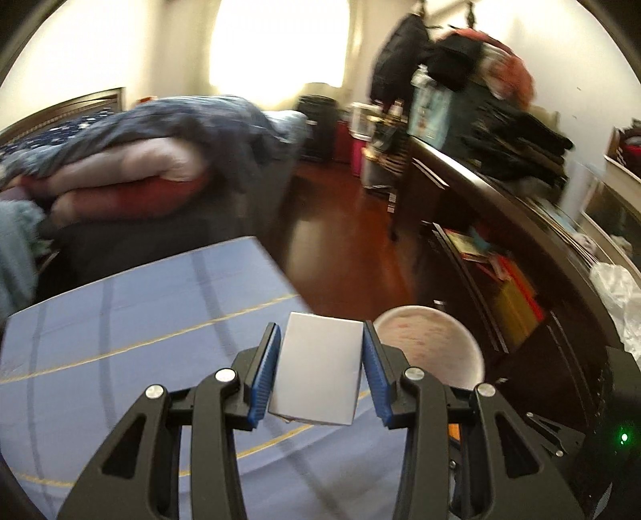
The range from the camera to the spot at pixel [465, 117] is 67 centimetres.
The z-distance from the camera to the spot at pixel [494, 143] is 52 centimetres.
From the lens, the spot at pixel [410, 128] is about 114 centimetres away.
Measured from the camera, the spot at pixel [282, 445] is 17 centimetres away.
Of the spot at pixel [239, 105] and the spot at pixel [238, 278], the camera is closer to the spot at pixel [238, 278].
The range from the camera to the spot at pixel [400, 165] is 155 centimetres.
